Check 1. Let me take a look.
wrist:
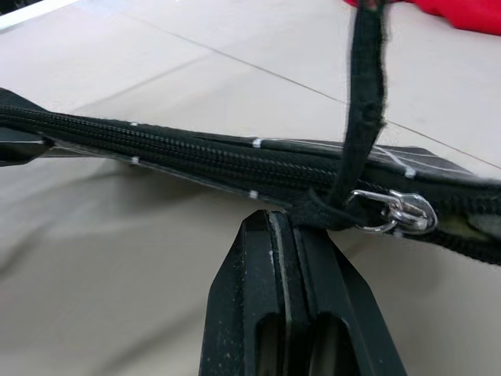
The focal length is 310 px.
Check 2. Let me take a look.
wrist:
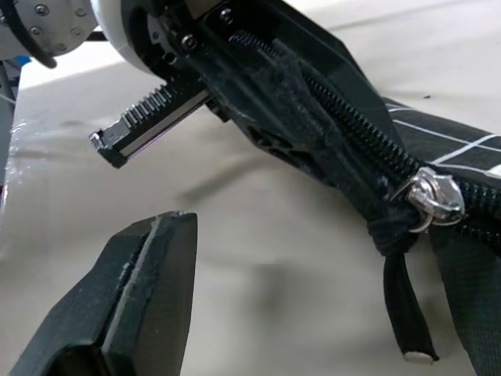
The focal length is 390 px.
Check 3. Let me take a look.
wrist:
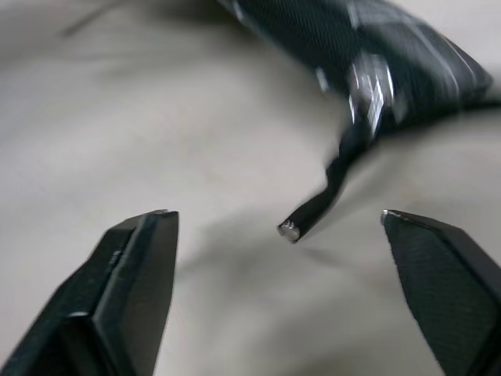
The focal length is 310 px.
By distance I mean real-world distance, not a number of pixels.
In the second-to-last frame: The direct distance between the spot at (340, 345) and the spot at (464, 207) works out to 3 inches.
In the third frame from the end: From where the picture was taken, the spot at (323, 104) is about 9 inches away.
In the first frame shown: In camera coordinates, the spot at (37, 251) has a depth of 7 inches.
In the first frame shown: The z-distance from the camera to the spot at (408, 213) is 3 inches.
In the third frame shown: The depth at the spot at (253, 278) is 5 inches.
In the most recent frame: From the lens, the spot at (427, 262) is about 3 inches away.
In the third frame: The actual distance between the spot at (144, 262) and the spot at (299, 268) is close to 3 inches.
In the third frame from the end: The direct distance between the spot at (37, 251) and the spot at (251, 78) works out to 8 inches.
